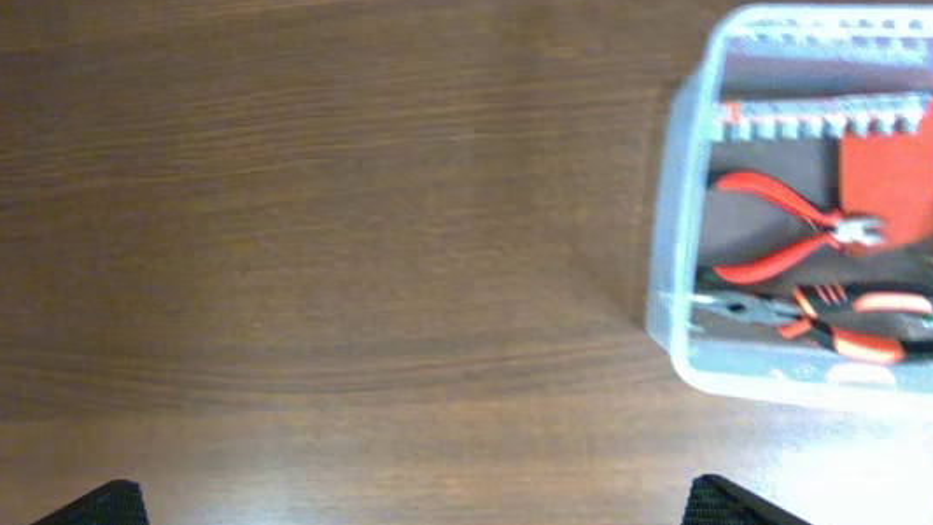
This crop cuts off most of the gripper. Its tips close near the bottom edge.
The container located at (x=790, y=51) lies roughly 14.2 inches from the fingertips.
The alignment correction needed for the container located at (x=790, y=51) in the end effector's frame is 8.4 inches to the right and 2.4 inches up.
